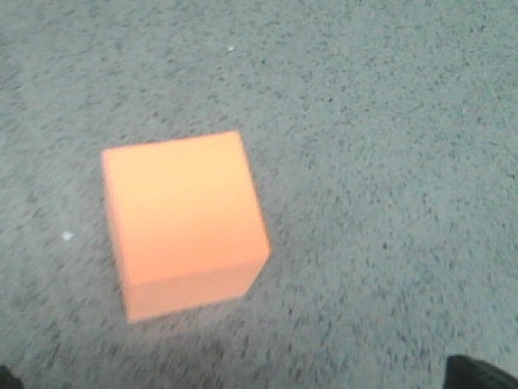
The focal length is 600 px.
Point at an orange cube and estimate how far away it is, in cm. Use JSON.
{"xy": [185, 216], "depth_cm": 24.2}
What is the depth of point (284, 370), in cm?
29.1
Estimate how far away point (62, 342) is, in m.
0.276
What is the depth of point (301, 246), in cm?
31.5
